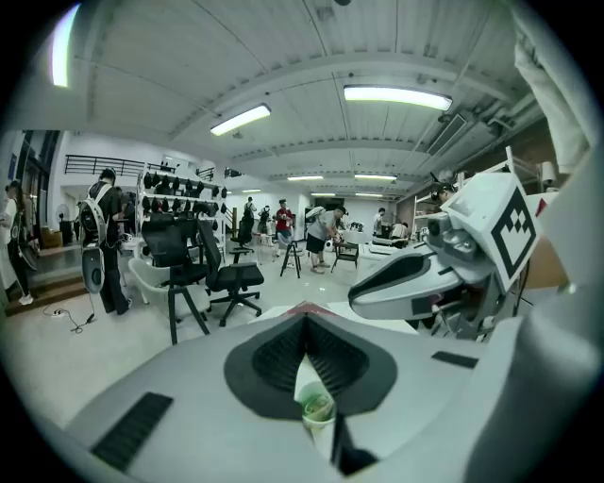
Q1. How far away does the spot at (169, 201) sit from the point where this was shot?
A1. 2.10 meters

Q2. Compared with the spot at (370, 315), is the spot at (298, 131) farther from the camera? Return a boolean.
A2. True

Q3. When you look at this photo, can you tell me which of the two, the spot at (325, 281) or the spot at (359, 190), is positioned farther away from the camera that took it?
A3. The spot at (359, 190)

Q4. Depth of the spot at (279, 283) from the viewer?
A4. 2.29 meters

